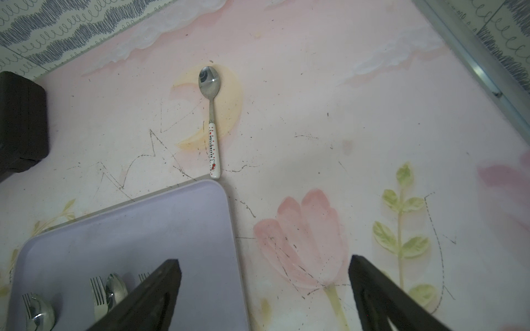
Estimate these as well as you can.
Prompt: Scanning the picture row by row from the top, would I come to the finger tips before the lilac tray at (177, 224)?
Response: No.

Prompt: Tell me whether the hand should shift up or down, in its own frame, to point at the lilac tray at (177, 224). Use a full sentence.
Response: To aim directly at the lilac tray at (177, 224), the end effector must shift, in its own frame, down.

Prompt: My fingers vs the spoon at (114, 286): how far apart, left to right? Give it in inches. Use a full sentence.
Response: To line the gripper up with the spoon at (114, 286), it needs to move 7.7 inches to the left.

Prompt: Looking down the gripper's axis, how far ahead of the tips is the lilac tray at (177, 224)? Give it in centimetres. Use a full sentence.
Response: Along the gripper's pointing direction, the lilac tray at (177, 224) lies ahead of the fingertips by 13.3 centimetres.

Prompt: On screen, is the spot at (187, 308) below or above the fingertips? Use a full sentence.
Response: In the picture, the spot at (187, 308) is below the fingertips.

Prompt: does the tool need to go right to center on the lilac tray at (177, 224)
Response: No

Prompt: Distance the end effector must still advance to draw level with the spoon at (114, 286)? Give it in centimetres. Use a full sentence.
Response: In the pointing direction, the distance still to close between the jaws and the spoon at (114, 286) is 8.6 centimetres.

